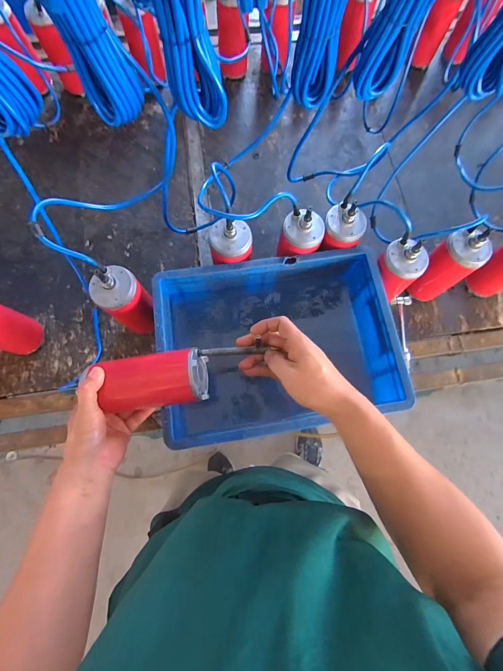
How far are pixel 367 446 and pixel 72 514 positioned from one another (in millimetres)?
355

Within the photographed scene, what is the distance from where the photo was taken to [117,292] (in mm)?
506

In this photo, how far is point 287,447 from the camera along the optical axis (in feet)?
4.279

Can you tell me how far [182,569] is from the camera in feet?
0.906

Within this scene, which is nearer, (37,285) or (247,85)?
(37,285)

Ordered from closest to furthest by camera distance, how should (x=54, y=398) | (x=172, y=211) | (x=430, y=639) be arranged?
(x=430, y=639), (x=54, y=398), (x=172, y=211)

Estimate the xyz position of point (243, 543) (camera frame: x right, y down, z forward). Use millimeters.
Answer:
(-7, 188, 283)

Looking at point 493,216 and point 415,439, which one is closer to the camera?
point 493,216

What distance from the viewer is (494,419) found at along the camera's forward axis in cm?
136.7

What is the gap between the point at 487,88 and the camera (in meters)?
0.437

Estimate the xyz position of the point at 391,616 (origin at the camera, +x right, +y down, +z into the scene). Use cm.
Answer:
(10.0, 19.9, 22.2)

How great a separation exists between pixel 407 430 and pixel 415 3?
1.338 m

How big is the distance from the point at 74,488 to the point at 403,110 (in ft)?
3.703

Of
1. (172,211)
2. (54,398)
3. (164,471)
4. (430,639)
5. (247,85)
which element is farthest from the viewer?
(164,471)

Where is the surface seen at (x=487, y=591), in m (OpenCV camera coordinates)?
(0.218, 0.237, 0.289)

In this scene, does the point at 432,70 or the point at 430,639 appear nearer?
the point at 430,639

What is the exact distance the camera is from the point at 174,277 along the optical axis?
1.799 ft

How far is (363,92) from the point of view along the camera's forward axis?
42.6cm

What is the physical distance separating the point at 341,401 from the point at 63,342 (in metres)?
0.578

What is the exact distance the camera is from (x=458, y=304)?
0.699 metres

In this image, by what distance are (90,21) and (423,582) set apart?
0.663m

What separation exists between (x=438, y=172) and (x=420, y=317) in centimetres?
38.2

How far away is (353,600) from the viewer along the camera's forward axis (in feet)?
0.785
